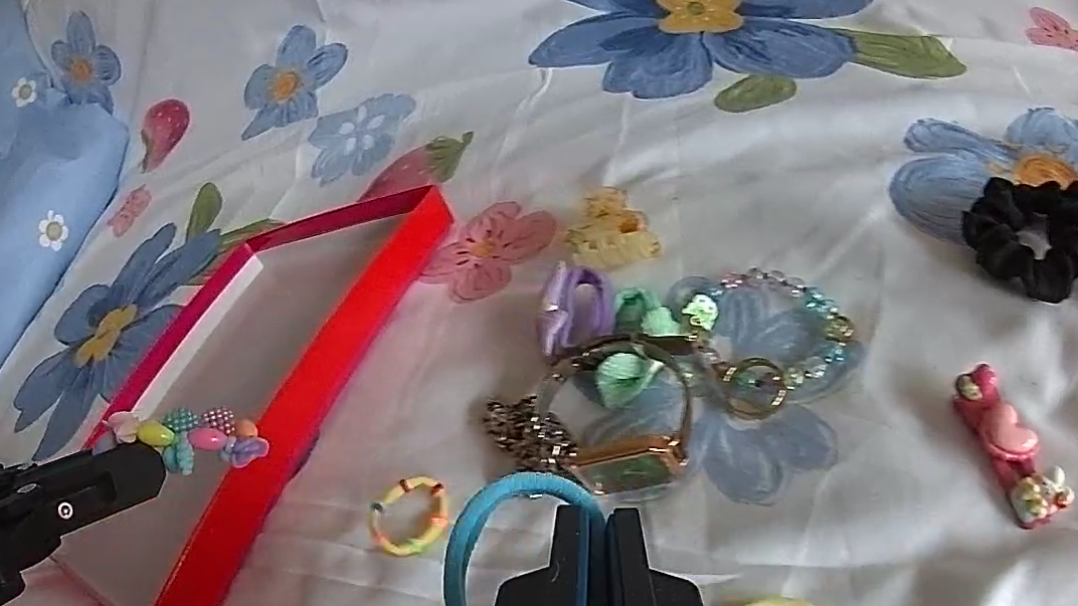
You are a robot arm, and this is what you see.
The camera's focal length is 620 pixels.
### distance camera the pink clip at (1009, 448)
It's roughly 16.3 centimetres from the lens.

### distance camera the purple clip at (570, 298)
It's roughly 26.4 centimetres from the lens.

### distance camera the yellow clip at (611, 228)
It's roughly 27.6 centimetres from the lens.

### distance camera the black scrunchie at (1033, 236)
It's roughly 21.4 centimetres from the lens.

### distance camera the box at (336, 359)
It's roughly 27.8 centimetres from the lens.

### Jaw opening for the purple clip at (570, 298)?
The purple clip at (570, 298): about 3.1 centimetres.

